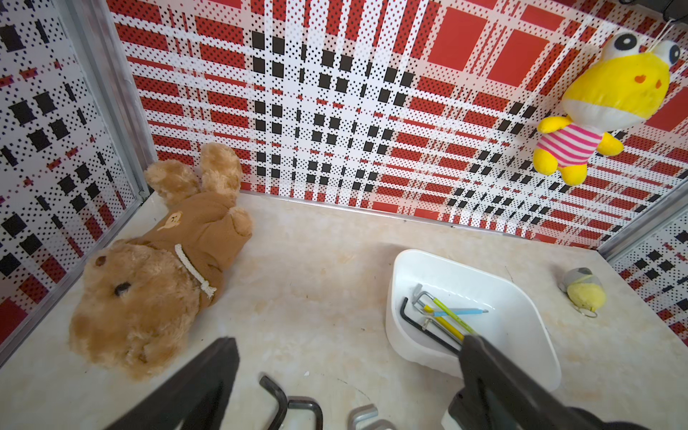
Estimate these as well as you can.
Query: Is the brown teddy bear seen at column 151, row 280 to your left, gripper-wise?
Result: yes
Query: Distance the end effector must still advance to come level with the brown teddy bear seen at column 151, row 280?
Result: 14.0 cm
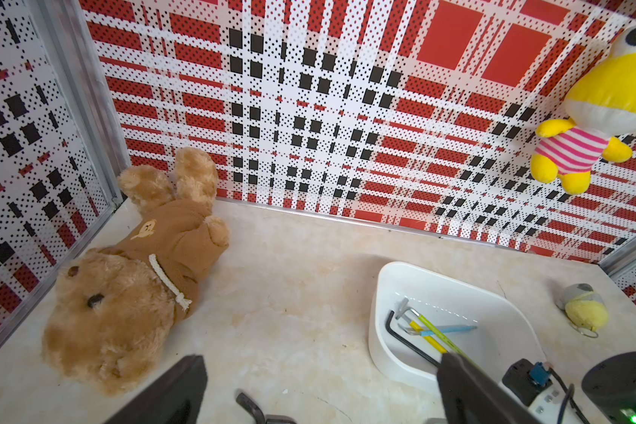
Query: Is the brown teddy bear seen at column 126, row 291 to your left, gripper-wise?
Result: yes
Query: Distance the end effector must still advance to come level with the brown teddy bear seen at column 126, row 291?
Result: 14.4 cm
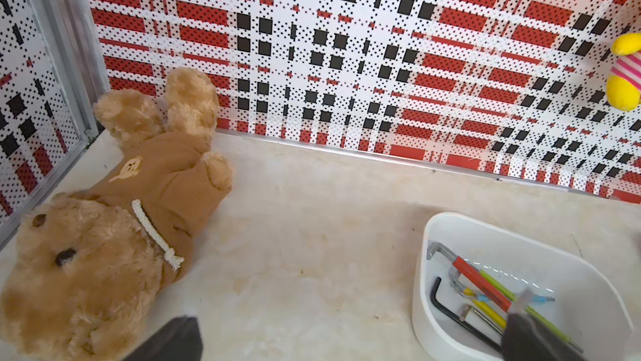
Query: Is the brown teddy bear seen at column 102, row 244 to your left, gripper-wise?
Result: yes
Query: Distance the end effector must still advance to come level with the brown teddy bear seen at column 102, row 244?
Result: 14.9 cm
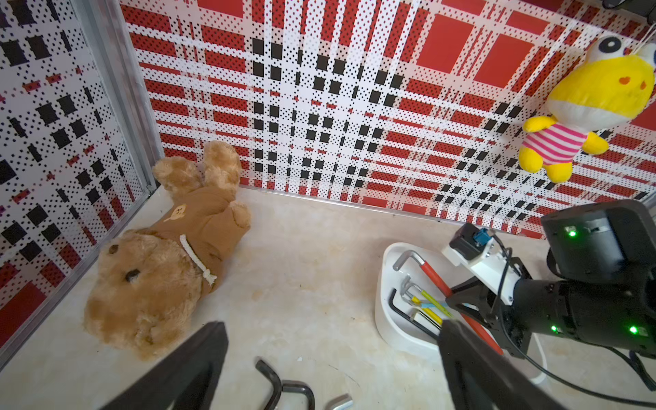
Query: Is the brown teddy bear seen at column 160, row 267 to your left, gripper-wise?
Result: yes
Query: Distance the end effector must still advance to come level with the brown teddy bear seen at column 160, row 267?
Result: 14.8 cm
